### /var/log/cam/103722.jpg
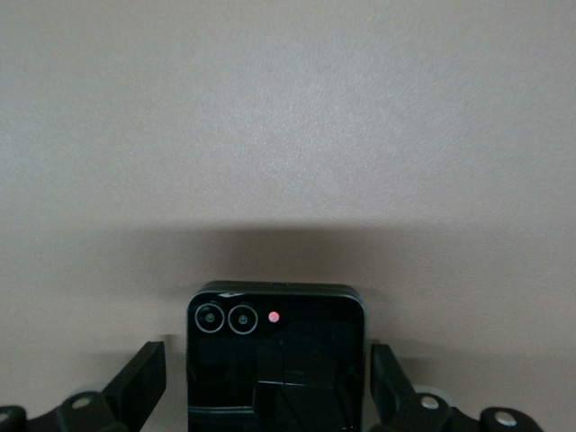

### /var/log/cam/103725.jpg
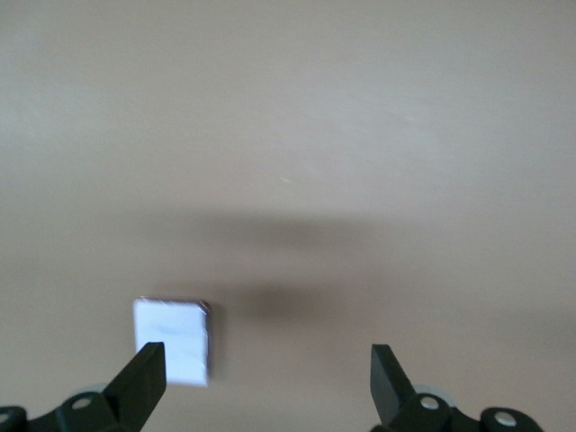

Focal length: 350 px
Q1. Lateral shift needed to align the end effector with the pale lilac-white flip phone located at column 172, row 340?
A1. left by 11.2 centimetres

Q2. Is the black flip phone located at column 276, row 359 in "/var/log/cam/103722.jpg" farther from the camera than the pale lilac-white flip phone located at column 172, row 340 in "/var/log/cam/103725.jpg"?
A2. no

